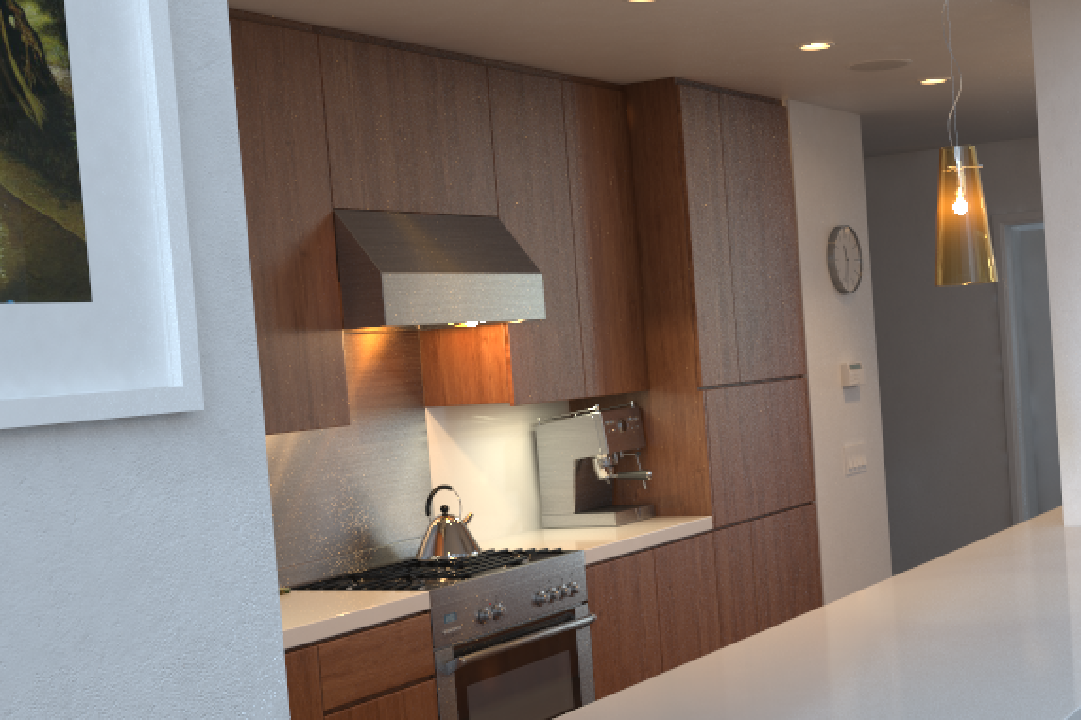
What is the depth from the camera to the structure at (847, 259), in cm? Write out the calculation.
Edge pixels: (843, 224), (846, 294)
Actual size across the line of sight ≈ 30.7 cm
Size in the image = √((846 − 843)² + (294 − 224)²) = 70 px
Focal length ≈ 1680 px
Distance = focal length × actual size ÷ size in the image = 1680 × 30.7 ÷ 70 = 736.8 cm
